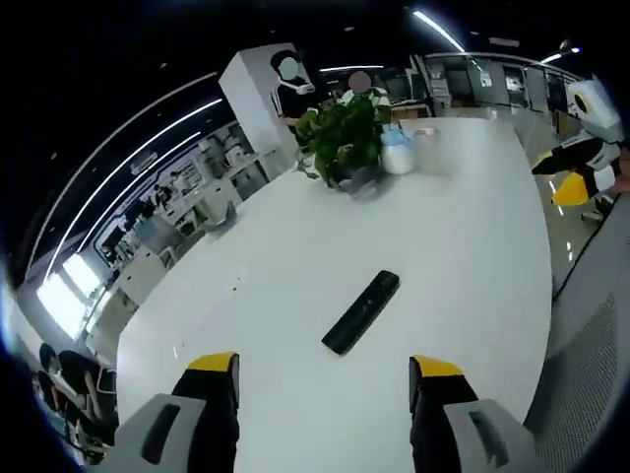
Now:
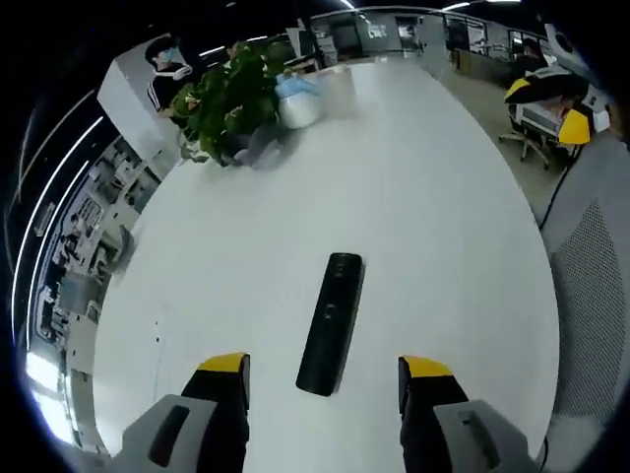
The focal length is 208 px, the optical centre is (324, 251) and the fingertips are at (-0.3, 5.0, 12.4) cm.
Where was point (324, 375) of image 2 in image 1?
[344, 340]
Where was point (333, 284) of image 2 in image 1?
[376, 289]
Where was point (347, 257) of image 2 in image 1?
[391, 275]
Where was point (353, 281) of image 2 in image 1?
[388, 291]
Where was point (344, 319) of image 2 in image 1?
[372, 311]
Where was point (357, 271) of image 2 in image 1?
[393, 286]
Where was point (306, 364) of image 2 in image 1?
[336, 329]
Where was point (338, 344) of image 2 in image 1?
[362, 324]
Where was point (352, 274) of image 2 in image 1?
[390, 287]
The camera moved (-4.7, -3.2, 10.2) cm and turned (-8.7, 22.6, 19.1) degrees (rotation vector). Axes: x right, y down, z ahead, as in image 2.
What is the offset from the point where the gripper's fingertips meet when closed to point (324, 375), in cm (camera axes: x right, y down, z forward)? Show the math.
Match in image 1: (344, 340)
Lens distortion: too large to triangulate
Estimated depth: about 16.7 cm
Right of the camera: about -0.1 cm
Down from the camera: about 11.5 cm
Offset = (right, down, depth) - fingertips = (-0.1, 11.5, 16.7) - (-0.3, 5.0, 12.4) = (0.2, 6.5, 4.3) cm
Would closing now pinch that exact spot? no
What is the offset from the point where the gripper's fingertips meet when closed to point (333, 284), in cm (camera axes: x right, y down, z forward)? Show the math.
Match in image 1: (376, 289)
Lens distortion: small
Without the rotation = (376, 289) rotated by (8.7, -22.6, -19.1) degrees = (298, 252)
Parallax in x = 298 - 333 = -35 px
Pixels from centre = 298 - 324 = -26 px
Depth = (focal length * move right - pixels from centre * move ahead) / parallax = (208 * (-4.7) - (-26) * 10.2) / (-35) = (-977.6 - (-265.2)) / (-35) = -712.4 / (-35) = 20.4 cm
Right of the camera = (x - centre x) * depth / focal length = (333 - 324) * 20.4 / 208 = 0.9 cm
Down from the camera = (y - centre y) * depth / focal length = (284 - 251) * 20.4 / 208 = 3.2 cm
Offset = (right, down, depth) - fingertips = (0.9, 3.2, 20.4) - (-0.3, 5.0, 12.4) = (1.2, -1.8, 8.0) cm
Would closing now pinch that exact spot? no
